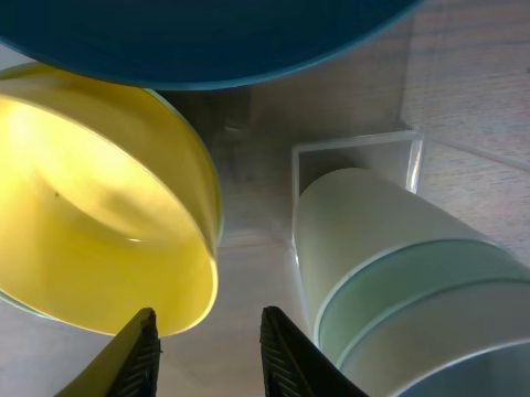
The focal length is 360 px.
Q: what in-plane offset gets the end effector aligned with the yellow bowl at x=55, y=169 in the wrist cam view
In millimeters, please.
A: 77mm left; 8mm up
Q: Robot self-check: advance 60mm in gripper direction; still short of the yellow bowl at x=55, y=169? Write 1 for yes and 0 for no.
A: 1
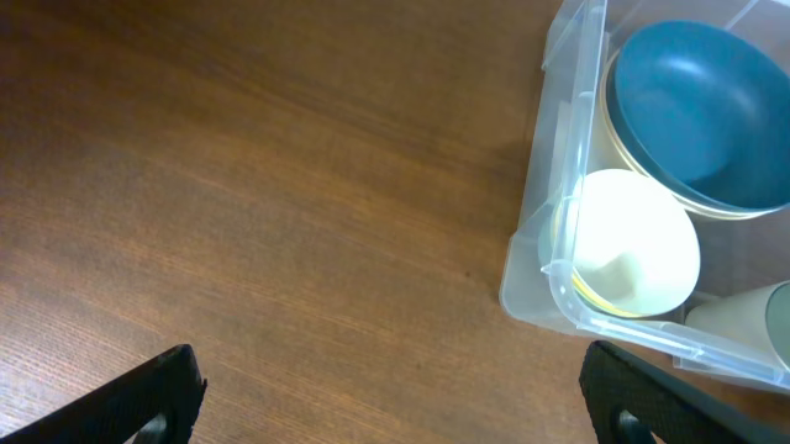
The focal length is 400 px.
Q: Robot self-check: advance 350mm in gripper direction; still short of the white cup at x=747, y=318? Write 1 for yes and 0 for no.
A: 0
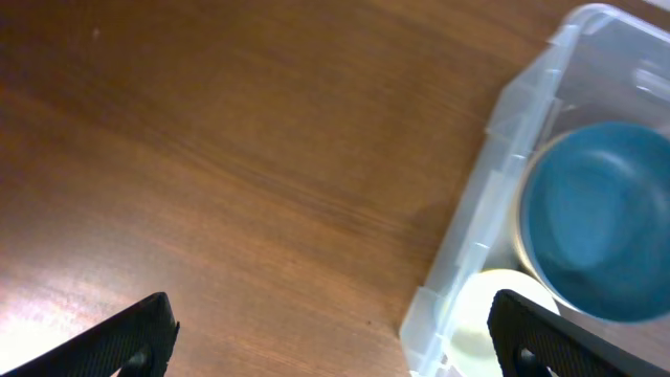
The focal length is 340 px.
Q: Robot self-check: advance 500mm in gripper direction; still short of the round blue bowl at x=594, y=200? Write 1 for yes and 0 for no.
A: 0
